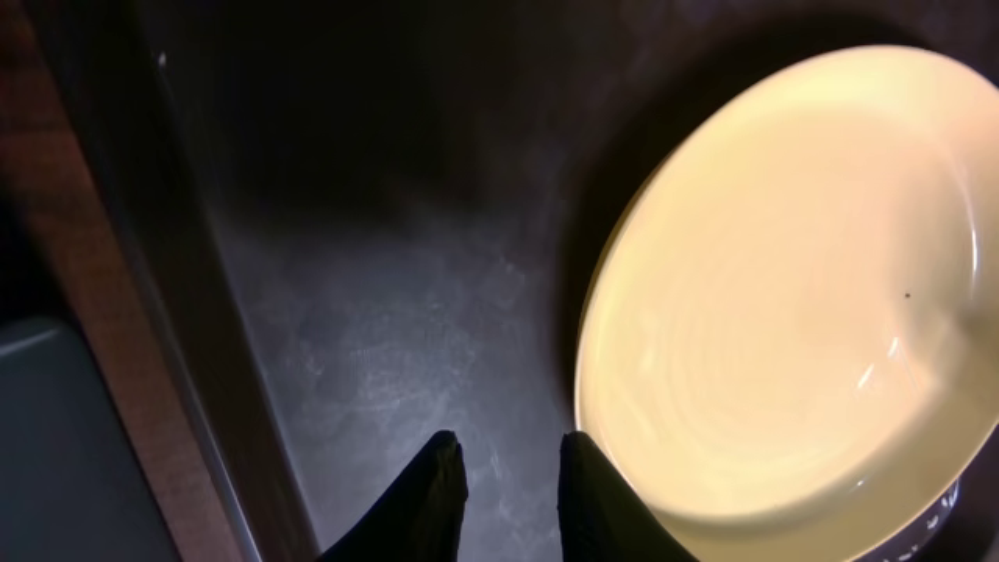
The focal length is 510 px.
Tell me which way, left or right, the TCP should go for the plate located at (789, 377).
right

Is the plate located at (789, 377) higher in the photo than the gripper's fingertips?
yes

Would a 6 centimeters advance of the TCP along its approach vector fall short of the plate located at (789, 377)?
yes

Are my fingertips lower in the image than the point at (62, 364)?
yes

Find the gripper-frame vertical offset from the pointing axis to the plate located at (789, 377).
down by 4.2 centimeters

